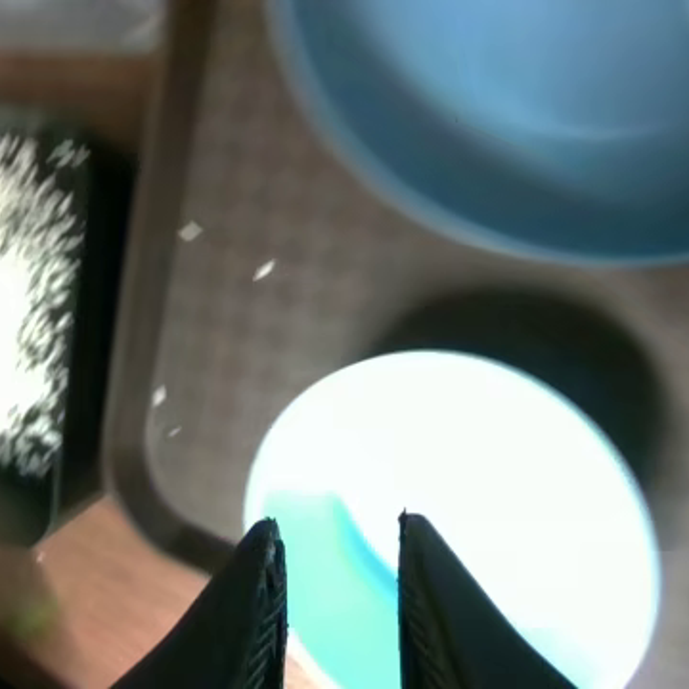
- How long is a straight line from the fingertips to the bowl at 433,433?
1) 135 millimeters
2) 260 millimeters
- 1
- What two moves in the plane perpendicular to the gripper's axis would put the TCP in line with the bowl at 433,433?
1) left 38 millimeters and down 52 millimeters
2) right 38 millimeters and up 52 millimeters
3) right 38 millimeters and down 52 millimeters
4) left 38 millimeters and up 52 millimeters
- 3
